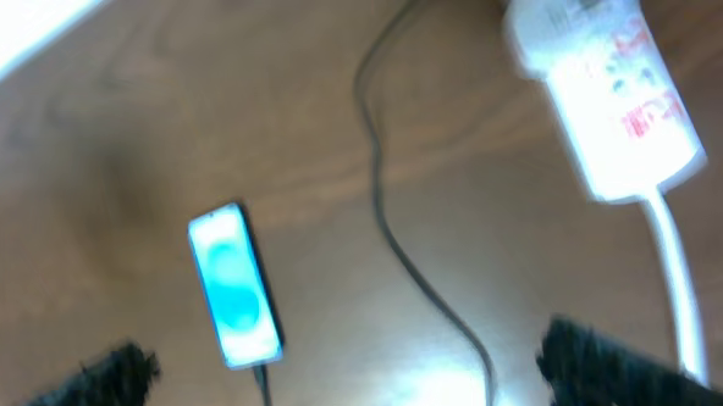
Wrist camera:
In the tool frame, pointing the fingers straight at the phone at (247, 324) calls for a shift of 85 mm left and 198 mm down.
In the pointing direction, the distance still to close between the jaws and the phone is 252 mm.
